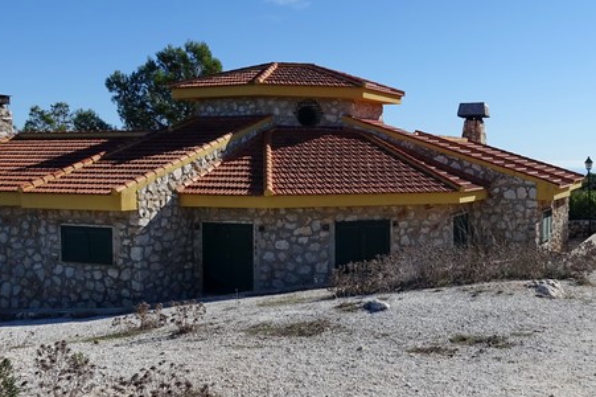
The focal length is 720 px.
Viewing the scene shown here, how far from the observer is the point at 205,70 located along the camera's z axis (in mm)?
32809

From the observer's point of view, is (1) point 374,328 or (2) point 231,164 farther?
(2) point 231,164

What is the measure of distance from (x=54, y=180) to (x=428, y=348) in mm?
9331

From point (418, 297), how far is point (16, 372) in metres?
5.31

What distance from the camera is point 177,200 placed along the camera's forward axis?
14.4 meters

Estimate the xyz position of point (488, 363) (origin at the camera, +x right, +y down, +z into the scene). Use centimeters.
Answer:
(190, 165, 698)

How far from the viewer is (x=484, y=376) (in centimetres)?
656

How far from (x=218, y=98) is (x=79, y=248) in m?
5.45

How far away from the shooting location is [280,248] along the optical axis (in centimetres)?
1400

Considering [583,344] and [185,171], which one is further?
[185,171]

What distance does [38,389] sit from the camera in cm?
709

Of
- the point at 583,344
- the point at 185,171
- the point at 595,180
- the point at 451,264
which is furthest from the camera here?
the point at 595,180

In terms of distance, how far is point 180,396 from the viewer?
6008mm

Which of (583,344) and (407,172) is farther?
(407,172)

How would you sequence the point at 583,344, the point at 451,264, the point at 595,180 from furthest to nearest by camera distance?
the point at 595,180 > the point at 451,264 > the point at 583,344

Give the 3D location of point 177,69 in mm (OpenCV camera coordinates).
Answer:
(-5305, -5764, 33085)

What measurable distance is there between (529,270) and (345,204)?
150 inches

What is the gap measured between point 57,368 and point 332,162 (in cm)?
851

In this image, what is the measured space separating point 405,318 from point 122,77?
2735 cm

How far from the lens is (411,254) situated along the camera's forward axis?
13101 millimetres

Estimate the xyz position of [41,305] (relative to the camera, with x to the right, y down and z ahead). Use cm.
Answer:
(-486, 204, 1439)

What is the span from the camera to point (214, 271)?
14.5 meters

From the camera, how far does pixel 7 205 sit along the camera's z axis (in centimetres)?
1460
